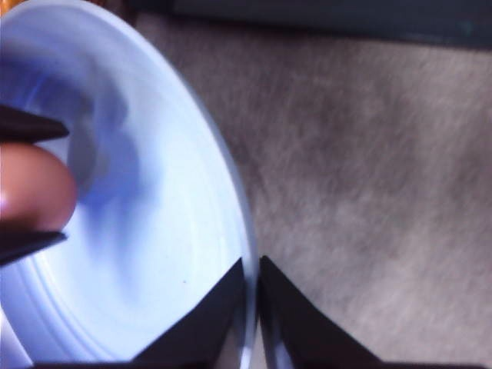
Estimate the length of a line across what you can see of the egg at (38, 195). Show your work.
Real span ≈ 3.5 cm
Opposite edges: (38, 147), (38, 230)
Apparent span = 230 - 147 = 83 px
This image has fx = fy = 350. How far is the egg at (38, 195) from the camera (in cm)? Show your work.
Distance from the camera = focal length * real span / apparent span = 350 * 3.5 / 83 = 14.8 cm
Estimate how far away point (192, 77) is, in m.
0.228
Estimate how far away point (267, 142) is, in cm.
20.0
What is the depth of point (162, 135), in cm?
14.3
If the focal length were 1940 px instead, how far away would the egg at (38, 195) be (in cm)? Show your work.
Distance from the camera = focal length * real span / apparent span = 1940 * 3.5 / 83 = 81.8 cm
